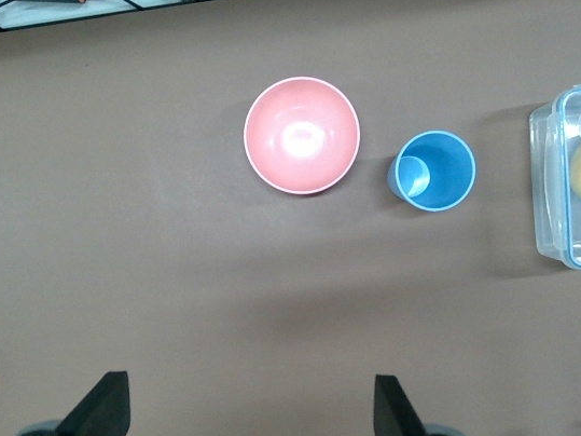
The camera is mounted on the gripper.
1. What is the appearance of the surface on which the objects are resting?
A plain, smooth greyish-beige surface
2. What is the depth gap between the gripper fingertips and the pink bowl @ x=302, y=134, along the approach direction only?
0.383 m forward.
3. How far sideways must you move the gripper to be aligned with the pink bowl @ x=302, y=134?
It's 0.039 m right.
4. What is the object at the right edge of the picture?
It is a clear plastic container with a bluish tint, only partly in view.
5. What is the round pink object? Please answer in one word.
Bowl
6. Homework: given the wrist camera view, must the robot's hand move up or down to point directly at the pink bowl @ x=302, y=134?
Up, toward the pink bowl @ x=302, y=134.
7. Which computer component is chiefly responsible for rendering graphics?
The graphics processing unit (GPU)
